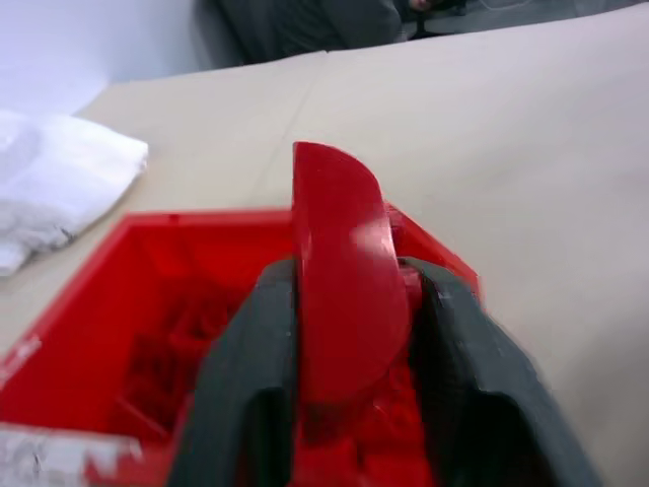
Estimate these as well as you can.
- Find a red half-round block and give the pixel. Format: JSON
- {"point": [339, 284]}
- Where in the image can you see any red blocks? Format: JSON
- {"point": [153, 376]}
